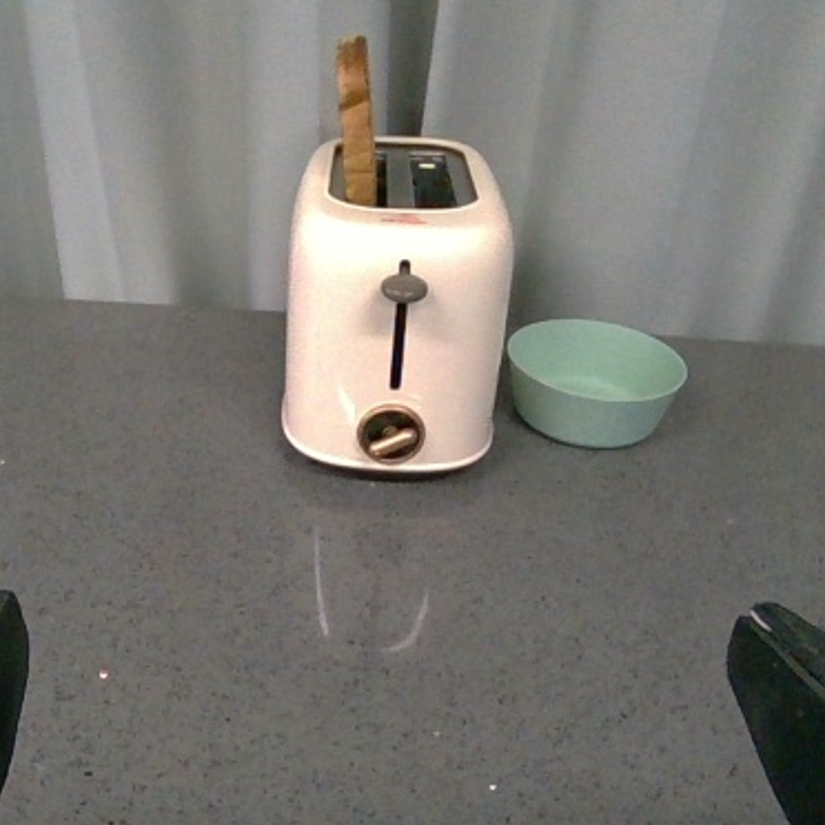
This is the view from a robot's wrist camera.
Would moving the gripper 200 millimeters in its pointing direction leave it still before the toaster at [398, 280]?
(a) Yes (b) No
a
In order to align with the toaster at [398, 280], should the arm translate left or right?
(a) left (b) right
b
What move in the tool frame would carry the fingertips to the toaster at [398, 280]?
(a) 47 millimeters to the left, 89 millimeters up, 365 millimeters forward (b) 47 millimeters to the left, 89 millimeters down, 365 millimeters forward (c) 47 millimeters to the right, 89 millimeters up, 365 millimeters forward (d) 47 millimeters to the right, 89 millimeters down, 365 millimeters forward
d
